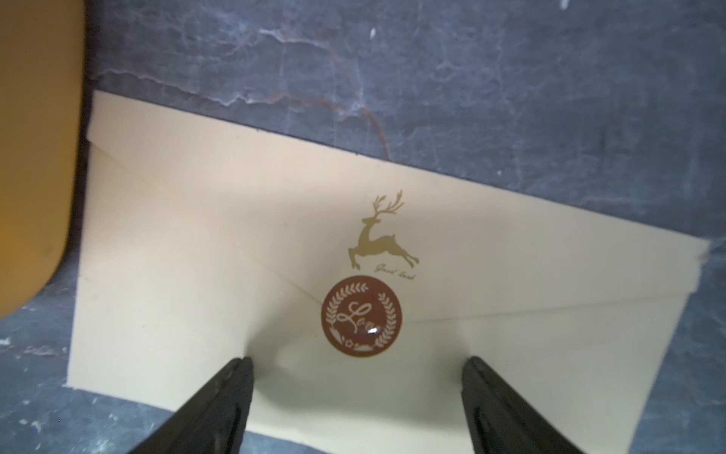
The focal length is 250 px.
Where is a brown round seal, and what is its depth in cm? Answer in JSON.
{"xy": [361, 316], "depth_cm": 9.6}
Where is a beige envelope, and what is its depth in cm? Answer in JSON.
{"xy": [196, 255], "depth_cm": 9.6}
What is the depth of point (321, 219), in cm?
9.3
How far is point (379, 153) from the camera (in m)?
0.089
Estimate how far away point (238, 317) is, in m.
0.099
